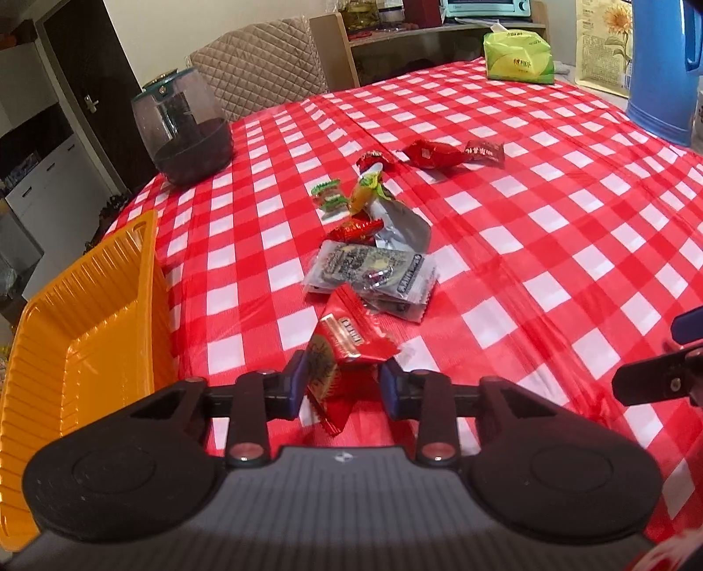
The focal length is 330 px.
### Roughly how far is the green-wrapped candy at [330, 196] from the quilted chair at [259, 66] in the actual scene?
approximately 94.2 centimetres

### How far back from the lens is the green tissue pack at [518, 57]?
approximately 43.0 centimetres

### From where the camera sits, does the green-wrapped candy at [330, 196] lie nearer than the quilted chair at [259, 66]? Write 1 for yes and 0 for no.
1

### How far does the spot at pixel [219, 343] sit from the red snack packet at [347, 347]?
approximately 12.6 centimetres

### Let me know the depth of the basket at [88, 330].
approximately 27.7 centimetres

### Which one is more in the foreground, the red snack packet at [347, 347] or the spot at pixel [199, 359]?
the red snack packet at [347, 347]

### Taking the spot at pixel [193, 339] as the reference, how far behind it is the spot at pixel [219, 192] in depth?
approximately 15.7 centimetres

